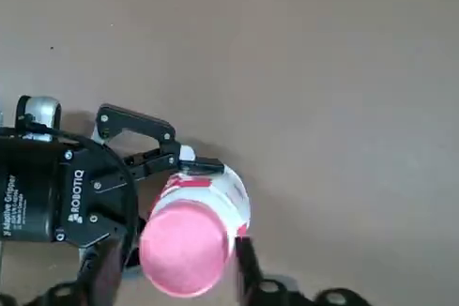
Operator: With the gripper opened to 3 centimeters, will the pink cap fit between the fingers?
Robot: No.
